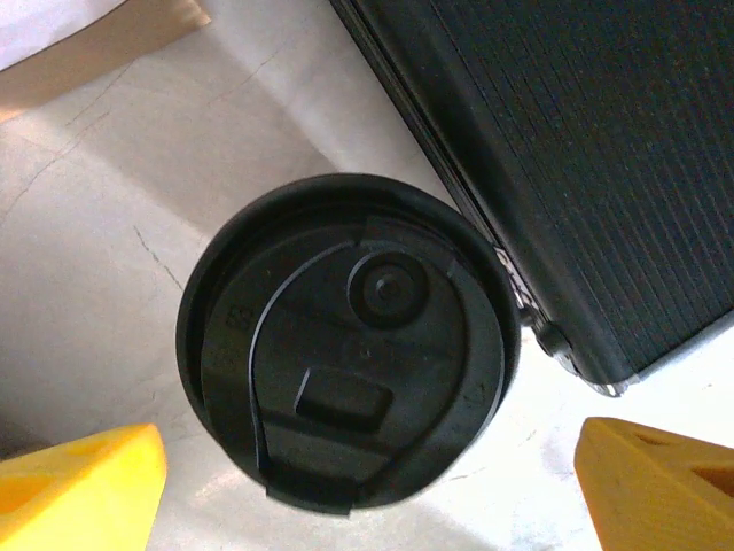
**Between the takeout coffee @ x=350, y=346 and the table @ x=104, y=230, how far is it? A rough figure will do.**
16 cm

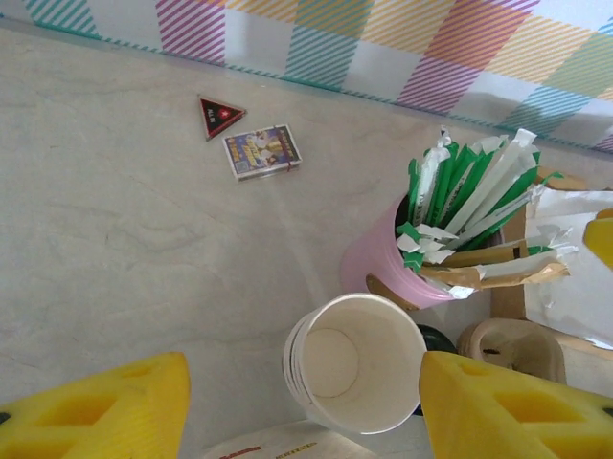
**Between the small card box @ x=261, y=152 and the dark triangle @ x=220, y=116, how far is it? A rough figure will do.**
8 cm

